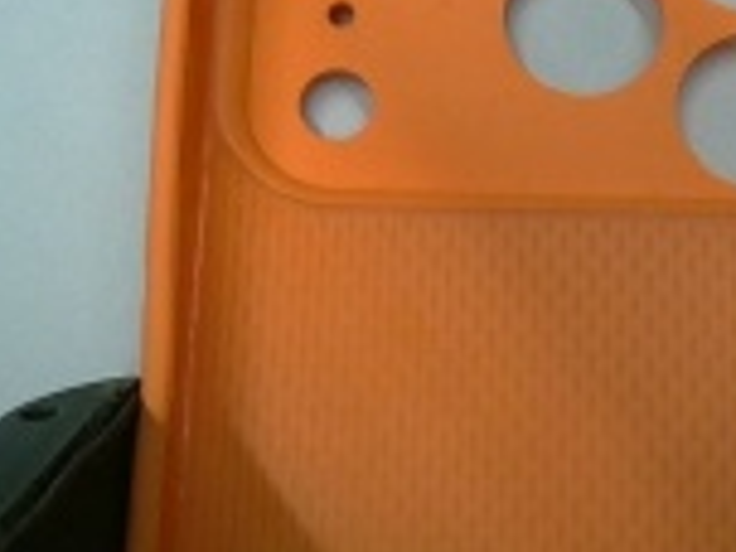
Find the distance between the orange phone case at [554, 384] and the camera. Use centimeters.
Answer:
8.8
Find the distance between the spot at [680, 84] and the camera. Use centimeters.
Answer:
9.6
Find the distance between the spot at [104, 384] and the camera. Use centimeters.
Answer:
8.6
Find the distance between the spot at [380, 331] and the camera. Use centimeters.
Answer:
9.0
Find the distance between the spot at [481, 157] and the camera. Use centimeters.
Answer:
9.5
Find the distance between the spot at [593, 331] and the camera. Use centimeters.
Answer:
8.9
